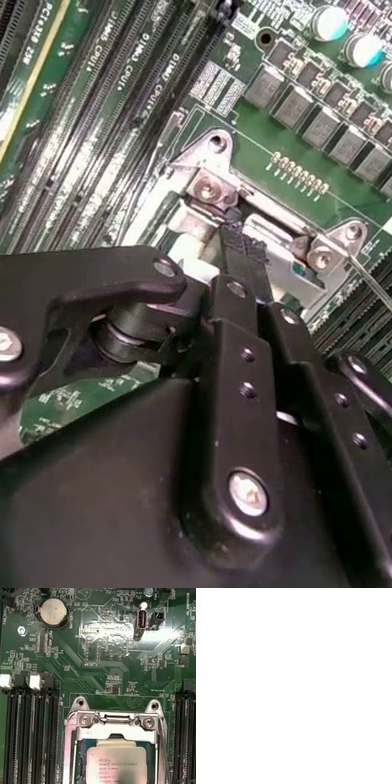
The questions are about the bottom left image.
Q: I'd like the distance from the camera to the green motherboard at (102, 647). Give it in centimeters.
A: 17.9 cm
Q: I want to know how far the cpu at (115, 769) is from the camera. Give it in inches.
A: 6.4 in
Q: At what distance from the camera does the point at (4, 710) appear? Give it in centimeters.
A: 17.5 cm
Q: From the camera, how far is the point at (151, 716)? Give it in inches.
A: 6.6 in
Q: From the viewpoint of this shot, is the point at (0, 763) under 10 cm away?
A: No
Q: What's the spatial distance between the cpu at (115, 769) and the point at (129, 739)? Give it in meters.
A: 0.023 m
